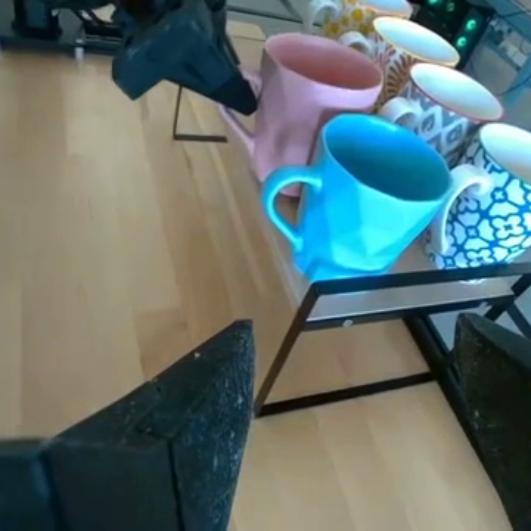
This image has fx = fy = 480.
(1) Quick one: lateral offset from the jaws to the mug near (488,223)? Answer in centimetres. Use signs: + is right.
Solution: +12.3
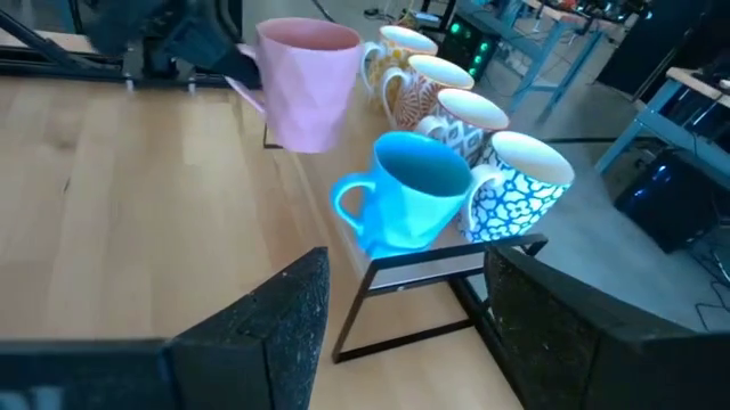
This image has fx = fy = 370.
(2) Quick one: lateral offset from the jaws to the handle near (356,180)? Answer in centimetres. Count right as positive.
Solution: -1.7
